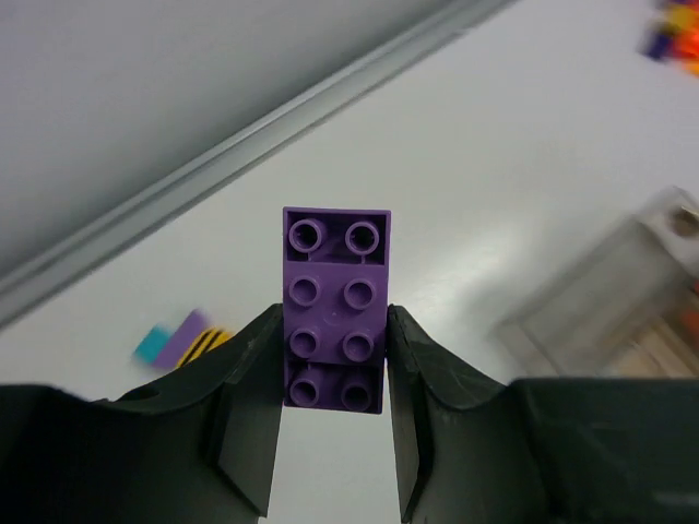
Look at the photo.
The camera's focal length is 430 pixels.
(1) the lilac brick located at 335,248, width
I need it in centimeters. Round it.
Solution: My estimate is 3 centimeters.
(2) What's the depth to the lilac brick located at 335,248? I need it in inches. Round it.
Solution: 5 inches or so.
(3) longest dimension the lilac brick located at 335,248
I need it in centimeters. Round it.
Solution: Roughly 6 centimeters.
